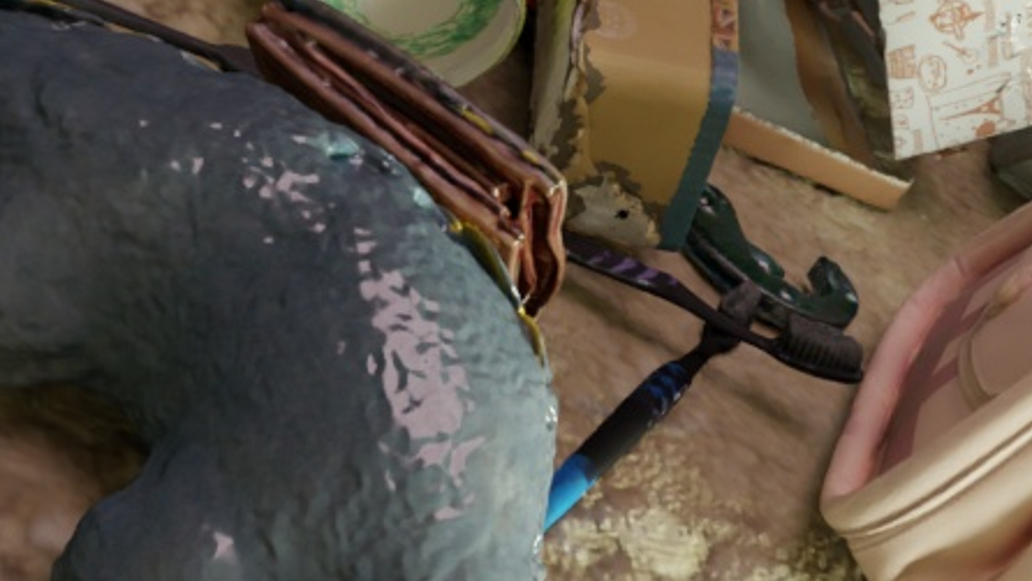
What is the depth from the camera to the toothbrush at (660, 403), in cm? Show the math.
Edge pixels: (760, 294), (546, 509)
Real span across the line of sight ≈ 9.6 cm
Apparent span = √((760 − 546)² + (509 − 294)²) = 303 px
Focal length ≈ 2120 px
Depth = focal length × real span ÷ apparent span = 2120 × 9.6 ÷ 303 = 67.2 cm
